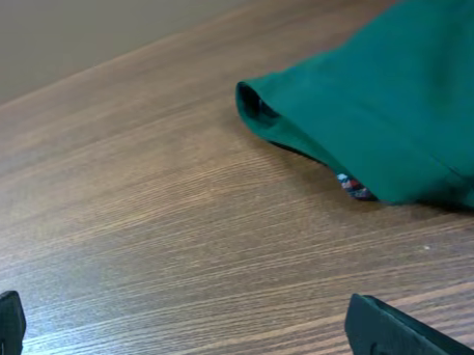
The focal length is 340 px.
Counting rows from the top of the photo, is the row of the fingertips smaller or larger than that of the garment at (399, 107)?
Larger

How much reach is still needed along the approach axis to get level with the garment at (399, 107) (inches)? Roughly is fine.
About 6 in

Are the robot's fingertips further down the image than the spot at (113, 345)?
No

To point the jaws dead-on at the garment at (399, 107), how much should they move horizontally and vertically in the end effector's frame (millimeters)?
138 mm right / 26 mm up

